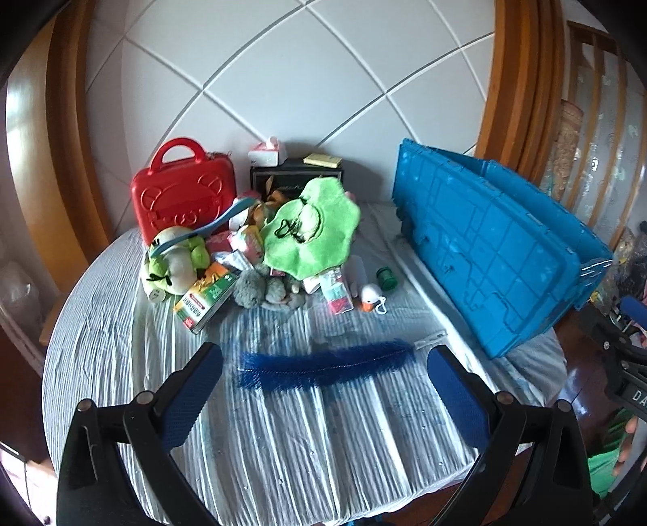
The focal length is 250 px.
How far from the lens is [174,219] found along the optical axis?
56.6 cm

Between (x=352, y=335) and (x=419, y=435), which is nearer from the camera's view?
(x=419, y=435)

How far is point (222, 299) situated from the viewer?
45.4 centimetres

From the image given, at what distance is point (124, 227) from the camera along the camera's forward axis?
737mm

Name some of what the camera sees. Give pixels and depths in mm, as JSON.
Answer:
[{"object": "blue plastic crate", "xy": [497, 259], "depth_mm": 353}, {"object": "frog plush", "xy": [174, 263], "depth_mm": 450}, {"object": "green spool", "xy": [387, 279], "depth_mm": 555}, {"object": "small white duck", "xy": [370, 300], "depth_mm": 504}, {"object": "tissue pack", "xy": [265, 152], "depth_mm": 617}, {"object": "black box", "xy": [297, 176], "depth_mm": 681}]

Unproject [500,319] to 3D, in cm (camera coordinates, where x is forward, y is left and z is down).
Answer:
(35.2, -31.3, 8.0)

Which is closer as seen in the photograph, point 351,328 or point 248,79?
point 351,328

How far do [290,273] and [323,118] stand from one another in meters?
0.55

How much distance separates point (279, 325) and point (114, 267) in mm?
548

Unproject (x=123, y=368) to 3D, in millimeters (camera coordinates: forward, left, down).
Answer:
(340, 387, 184)

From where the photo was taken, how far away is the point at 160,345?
39.8 cm

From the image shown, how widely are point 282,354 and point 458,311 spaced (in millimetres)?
405

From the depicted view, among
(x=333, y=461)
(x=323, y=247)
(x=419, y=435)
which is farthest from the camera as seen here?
(x=323, y=247)

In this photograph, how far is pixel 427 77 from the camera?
62.5 cm

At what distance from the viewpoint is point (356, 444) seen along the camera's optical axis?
1.017 ft

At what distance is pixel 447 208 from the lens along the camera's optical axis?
467 mm

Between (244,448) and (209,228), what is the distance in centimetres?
45.4

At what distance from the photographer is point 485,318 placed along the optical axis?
402mm
